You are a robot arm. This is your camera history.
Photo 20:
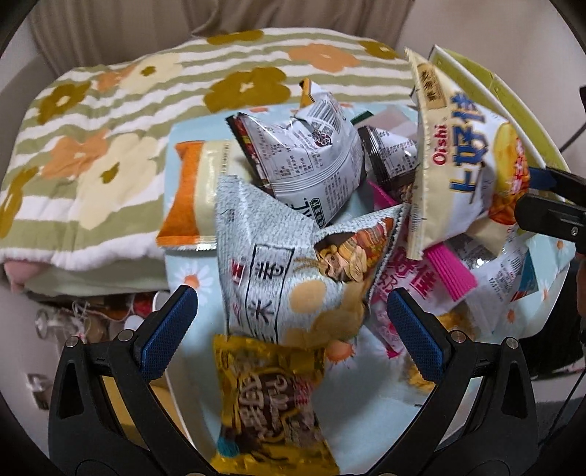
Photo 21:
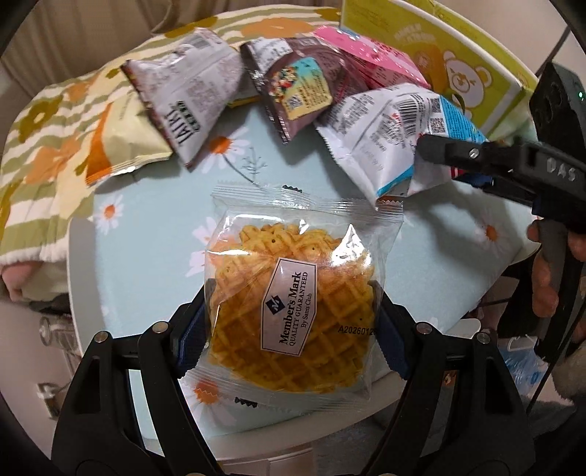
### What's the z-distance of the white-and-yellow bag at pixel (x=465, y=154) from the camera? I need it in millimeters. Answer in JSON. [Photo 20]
{"answer_mm": 84}

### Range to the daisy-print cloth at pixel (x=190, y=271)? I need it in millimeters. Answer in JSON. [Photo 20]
{"answer_mm": 178}

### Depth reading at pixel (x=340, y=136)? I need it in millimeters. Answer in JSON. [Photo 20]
{"answer_mm": 153}

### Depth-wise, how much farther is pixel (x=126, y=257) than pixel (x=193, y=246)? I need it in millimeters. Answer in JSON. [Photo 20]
{"answer_mm": 180}

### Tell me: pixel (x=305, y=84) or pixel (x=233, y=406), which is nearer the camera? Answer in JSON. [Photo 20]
{"answer": "pixel (x=233, y=406)"}

